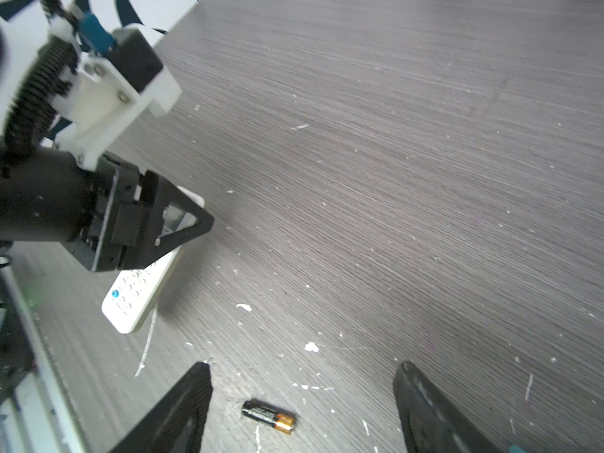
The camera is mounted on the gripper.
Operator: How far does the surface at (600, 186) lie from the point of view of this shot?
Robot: 208 millimeters.
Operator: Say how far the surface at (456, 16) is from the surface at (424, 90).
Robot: 127 millimeters.
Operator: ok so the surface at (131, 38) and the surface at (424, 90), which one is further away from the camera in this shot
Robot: The surface at (424, 90).
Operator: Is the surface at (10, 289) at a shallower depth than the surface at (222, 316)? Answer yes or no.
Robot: No.
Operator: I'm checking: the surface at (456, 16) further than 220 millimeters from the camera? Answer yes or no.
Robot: Yes.
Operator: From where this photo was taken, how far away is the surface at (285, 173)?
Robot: 302 millimeters.
